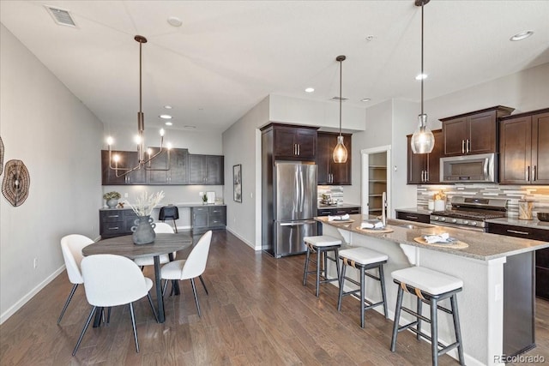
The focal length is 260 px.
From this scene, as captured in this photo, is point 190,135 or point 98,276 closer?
point 98,276

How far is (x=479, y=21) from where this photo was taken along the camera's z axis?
2.54 meters

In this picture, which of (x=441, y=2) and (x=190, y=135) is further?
(x=190, y=135)

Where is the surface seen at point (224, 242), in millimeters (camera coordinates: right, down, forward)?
(-1160, 1368, 6055)

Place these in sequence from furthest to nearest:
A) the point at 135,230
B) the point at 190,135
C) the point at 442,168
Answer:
the point at 190,135 > the point at 442,168 > the point at 135,230

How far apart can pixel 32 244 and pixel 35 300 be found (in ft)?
2.15

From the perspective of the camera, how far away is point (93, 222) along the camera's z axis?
5719 mm

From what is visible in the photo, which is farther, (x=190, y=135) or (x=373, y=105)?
(x=190, y=135)

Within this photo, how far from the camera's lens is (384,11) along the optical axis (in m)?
2.40

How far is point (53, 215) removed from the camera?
3738mm

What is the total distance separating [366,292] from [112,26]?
3939 mm

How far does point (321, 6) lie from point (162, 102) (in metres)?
3.67

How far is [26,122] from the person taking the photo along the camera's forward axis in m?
3.07

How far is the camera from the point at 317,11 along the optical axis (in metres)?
2.40

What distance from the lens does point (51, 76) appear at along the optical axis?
369 cm

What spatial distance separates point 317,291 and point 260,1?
3119 millimetres

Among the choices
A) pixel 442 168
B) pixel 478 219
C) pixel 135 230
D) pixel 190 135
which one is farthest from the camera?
pixel 190 135

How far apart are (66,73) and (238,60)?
2.52 m

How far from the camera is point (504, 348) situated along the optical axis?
1989mm

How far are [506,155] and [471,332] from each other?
109 inches

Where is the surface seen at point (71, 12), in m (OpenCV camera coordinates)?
(-1.85, -1.56, 2.39)

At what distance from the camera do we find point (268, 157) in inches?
198

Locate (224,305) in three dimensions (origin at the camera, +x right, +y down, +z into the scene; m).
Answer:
(-0.58, 1.41, 3.00)
